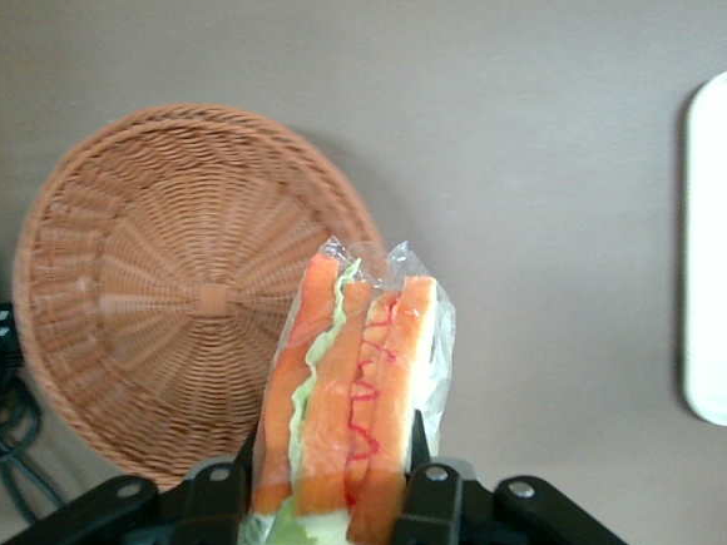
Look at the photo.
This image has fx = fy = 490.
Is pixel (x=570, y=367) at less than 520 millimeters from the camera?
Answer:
yes
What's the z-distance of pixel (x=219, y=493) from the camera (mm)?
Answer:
108 millimeters
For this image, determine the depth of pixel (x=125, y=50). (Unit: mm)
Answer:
401 millimeters
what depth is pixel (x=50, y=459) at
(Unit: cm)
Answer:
45 centimeters
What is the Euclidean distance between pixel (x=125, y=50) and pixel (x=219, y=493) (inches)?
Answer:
16 inches
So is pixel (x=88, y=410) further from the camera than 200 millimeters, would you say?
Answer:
yes
